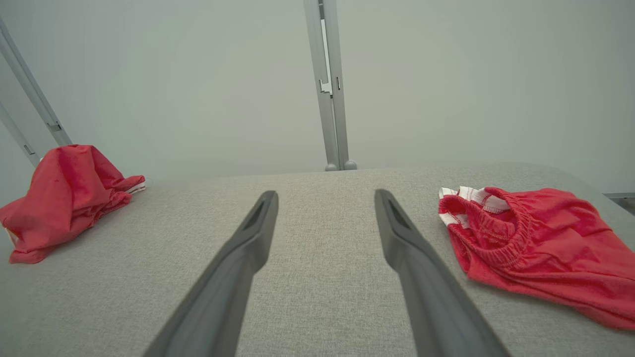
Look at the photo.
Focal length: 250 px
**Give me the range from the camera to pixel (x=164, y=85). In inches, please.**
Roughly 25.7 inches from the viewpoint.

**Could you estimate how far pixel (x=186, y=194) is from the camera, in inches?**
That's 17.0 inches.

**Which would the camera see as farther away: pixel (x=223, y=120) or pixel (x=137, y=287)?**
Pixel (x=223, y=120) is deeper.

